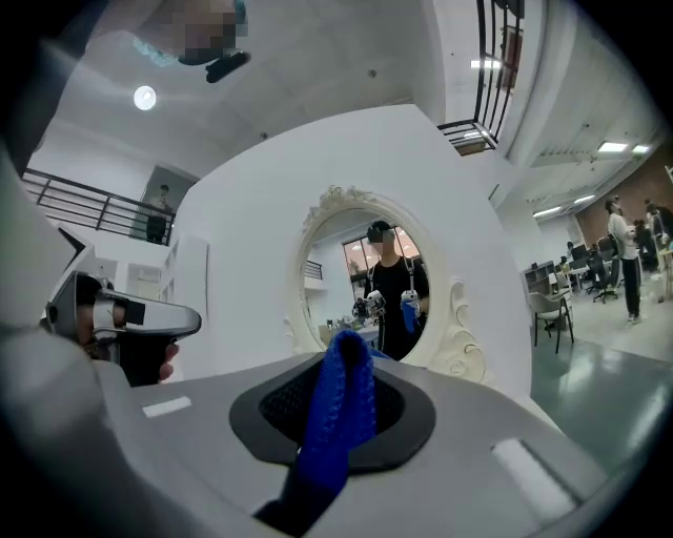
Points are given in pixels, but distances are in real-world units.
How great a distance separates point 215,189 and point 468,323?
6.988 feet

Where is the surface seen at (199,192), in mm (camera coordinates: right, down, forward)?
(-1841, -1079, 1616)

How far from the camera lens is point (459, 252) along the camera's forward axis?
392 mm

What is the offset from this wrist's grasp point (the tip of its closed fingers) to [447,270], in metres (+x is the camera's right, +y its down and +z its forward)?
(0.317, -0.059, 0.286)

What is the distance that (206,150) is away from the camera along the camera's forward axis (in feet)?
9.558

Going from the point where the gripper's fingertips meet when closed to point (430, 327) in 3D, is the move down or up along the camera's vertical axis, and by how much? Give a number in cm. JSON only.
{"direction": "down", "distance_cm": 9.9}

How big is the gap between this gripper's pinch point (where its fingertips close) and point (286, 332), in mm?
559

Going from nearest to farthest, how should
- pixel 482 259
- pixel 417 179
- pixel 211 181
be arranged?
pixel 482 259 < pixel 417 179 < pixel 211 181

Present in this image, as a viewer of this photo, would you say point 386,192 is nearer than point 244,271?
Yes

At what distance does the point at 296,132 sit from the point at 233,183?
67.2cm

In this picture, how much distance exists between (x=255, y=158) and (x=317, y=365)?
1492mm

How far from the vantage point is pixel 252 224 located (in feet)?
2.767

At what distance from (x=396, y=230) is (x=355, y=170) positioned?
319mm

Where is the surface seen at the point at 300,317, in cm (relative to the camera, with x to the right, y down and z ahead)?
(-13.6, 17.0, 58.0)

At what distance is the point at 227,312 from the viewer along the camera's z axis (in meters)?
0.859

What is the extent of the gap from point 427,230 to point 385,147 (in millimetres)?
430

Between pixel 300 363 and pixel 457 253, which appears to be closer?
pixel 300 363

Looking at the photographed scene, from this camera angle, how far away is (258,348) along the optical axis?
69.9 centimetres

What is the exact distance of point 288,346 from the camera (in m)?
0.608

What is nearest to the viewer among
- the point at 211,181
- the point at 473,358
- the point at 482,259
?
the point at 473,358

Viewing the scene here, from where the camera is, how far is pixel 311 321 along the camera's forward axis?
2.029ft

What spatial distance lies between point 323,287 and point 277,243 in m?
0.310

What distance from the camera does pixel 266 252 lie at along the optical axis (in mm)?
747

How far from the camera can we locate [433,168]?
45.7 centimetres

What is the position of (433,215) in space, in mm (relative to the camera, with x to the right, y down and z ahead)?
(304, -178, 436)

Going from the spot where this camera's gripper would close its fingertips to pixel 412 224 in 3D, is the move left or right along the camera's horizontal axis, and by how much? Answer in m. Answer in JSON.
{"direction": "right", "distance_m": 0.230}

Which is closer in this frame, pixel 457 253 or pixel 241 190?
pixel 457 253
